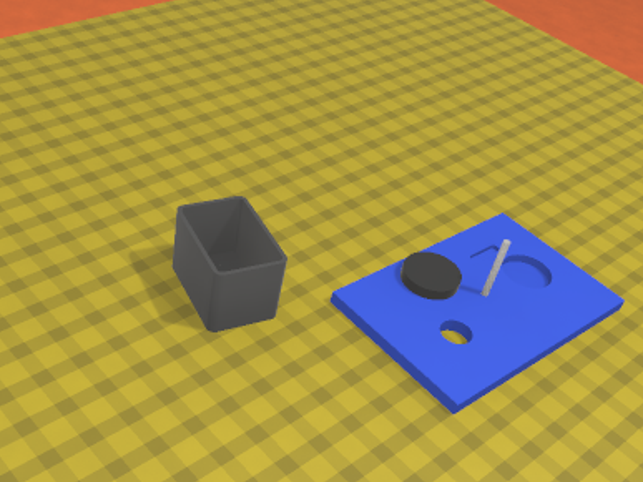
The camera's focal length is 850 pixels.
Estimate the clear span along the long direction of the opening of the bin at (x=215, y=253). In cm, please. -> 6
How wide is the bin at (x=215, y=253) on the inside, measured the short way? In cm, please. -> 4
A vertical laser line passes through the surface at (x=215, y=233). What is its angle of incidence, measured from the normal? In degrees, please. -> 90
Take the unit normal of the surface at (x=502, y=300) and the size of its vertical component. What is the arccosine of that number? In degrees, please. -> 0
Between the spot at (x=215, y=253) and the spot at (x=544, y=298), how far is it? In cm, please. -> 23
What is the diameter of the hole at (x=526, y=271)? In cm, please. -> 4
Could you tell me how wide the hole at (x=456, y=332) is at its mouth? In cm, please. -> 2
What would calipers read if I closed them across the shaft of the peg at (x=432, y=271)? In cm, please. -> 4
